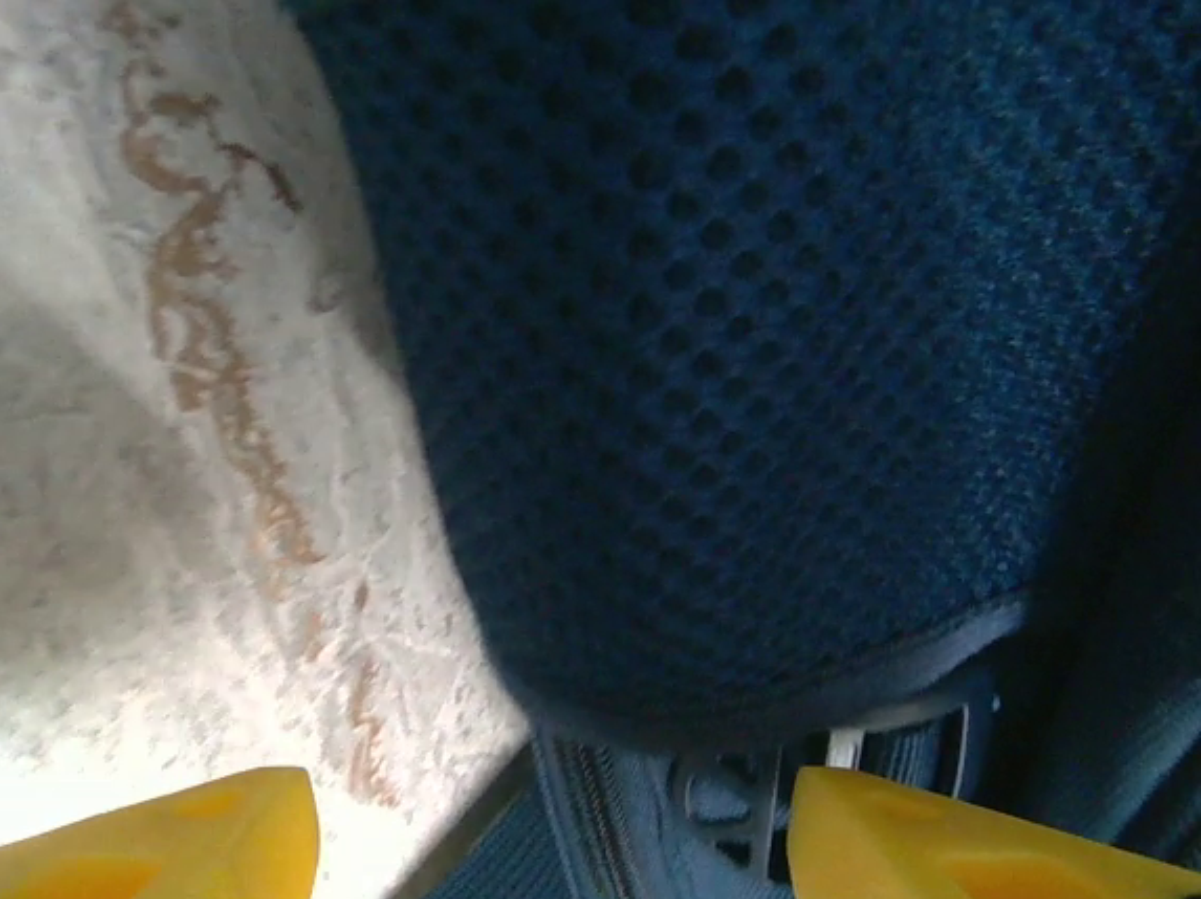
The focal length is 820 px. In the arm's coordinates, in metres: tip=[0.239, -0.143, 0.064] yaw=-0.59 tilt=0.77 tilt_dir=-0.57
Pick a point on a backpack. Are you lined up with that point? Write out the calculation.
Backpack: pixel (797, 302)
Going straight down, the gripper lands at: (329, 638)
Offset right in the picture ≈ 0.022 m
Offset up in the picture ≈ 0.056 m
Picture right, in the arm's axes = (cos(yaw), sin(yaw)) = (cos(-0.59), sin(-0.59)) = (0.831, -0.556)
Picture up, in the arm's axes = (-sin(yaw), cos(yaw)) = (0.556, 0.831)
Move = offset right · picture right + offset up · picture up = 0.022 · (0.831, -0.556) + 0.056 · (0.556, 0.831) = (0.049, 0.034) m
New position = tip + move = (0.239, -0.143) + (0.049, 0.034) = (0.288, -0.109) m
Length of the move = √(0.049² + 0.034²) = 0.060 m
Lined up (within 0.02 m)? 0.060 ≥ 0.02, so no
